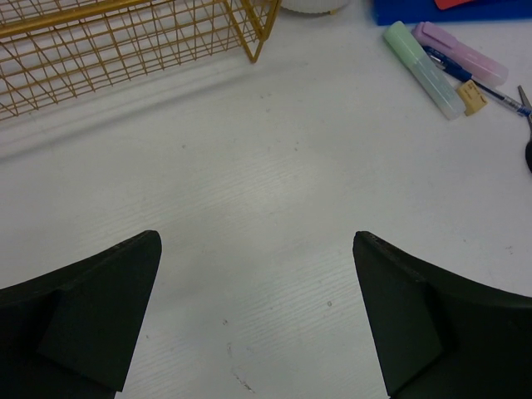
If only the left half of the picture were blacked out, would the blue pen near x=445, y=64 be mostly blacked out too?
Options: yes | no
no

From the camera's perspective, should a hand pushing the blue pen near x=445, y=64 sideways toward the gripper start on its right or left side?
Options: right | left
right

